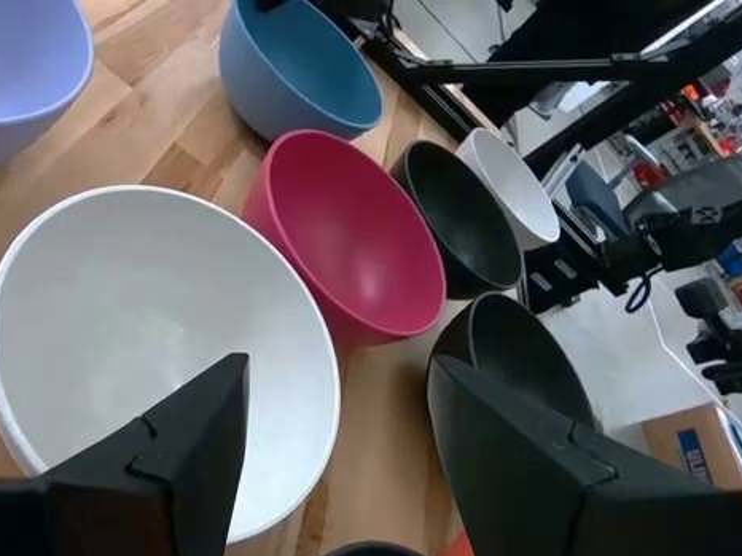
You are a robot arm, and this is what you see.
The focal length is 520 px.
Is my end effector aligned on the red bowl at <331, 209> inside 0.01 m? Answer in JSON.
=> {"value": false}
